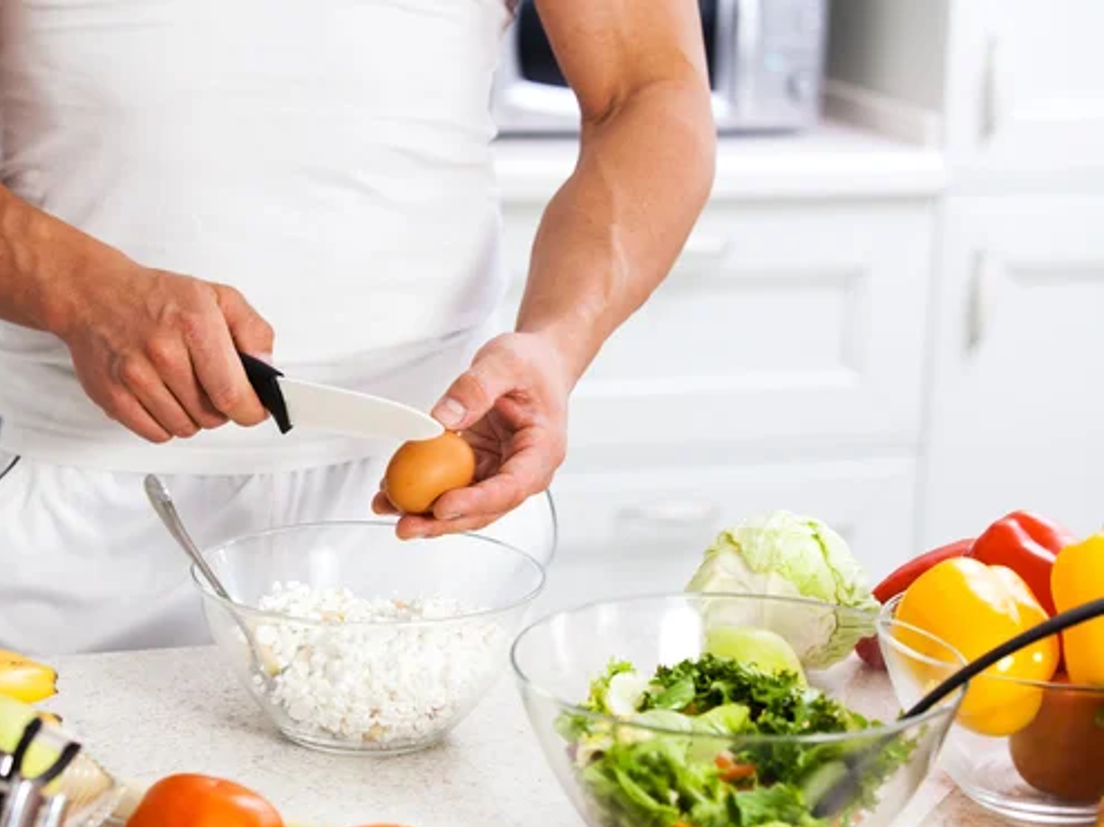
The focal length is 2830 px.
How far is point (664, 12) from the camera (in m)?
2.103
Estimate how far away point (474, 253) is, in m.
2.098
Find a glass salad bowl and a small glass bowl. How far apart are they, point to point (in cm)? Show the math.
Glass salad bowl: at (722, 727), depth ≈ 151.7 cm
Small glass bowl: at (367, 651), depth ≈ 164.2 cm
Gap in the image plane ≈ 19.6 cm
Depth gap = 164.2 - 151.7 = 12.5 cm
Straight-line distance = √(gap in the image plane² + depth gap²) = √(19.6² + 12.5²) = 23.2 cm
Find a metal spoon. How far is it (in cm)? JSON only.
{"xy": [200, 562], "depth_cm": 174.4}
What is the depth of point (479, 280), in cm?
211.0
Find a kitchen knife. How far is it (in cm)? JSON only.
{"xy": [334, 407], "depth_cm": 169.4}
